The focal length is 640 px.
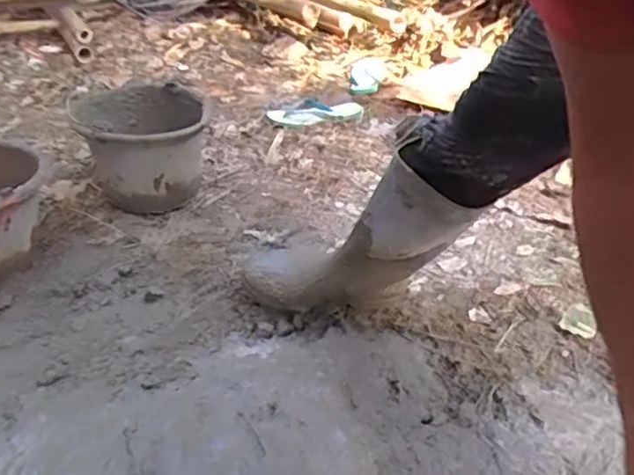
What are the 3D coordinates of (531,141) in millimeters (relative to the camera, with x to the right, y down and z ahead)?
(228, -103, 679)

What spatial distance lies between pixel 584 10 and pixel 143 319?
37.54 inches

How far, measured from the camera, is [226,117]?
187.8 centimetres

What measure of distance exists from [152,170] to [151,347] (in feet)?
1.423

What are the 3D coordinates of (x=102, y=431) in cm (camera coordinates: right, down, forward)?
(-29.6, 26.8, 88.1)

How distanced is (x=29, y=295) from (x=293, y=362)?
52.1cm

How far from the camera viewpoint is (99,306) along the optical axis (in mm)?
1132

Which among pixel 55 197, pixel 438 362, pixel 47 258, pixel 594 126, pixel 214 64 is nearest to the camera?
pixel 594 126

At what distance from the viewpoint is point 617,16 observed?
10.49 inches

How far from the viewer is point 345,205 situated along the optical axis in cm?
143.2

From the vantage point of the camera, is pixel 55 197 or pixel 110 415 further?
pixel 55 197

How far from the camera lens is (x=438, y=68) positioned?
2.060 metres

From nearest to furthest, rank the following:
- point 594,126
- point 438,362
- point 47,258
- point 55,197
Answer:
point 594,126 → point 438,362 → point 47,258 → point 55,197

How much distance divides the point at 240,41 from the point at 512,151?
7.054ft

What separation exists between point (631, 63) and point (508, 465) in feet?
2.060

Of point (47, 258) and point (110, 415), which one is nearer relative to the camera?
point (110, 415)

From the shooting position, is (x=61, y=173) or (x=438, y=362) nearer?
(x=438, y=362)

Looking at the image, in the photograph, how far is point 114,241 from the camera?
1325 millimetres

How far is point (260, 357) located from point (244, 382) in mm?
60

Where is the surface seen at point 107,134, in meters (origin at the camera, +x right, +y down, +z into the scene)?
(-0.407, -0.201, 1.241)

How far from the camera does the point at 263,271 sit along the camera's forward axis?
3.447 feet

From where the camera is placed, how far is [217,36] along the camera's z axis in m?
2.694

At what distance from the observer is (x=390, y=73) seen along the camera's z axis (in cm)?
214.4
